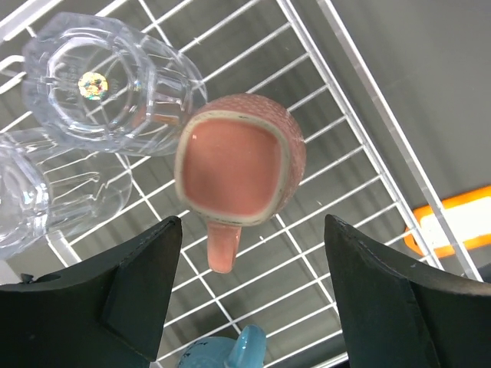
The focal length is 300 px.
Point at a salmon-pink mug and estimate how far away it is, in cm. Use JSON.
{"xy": [241, 152], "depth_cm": 12.7}
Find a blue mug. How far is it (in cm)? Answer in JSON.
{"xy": [209, 352], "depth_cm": 25.6}
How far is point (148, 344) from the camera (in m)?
0.10
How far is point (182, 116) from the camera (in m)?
0.18
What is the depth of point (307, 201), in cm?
26.9
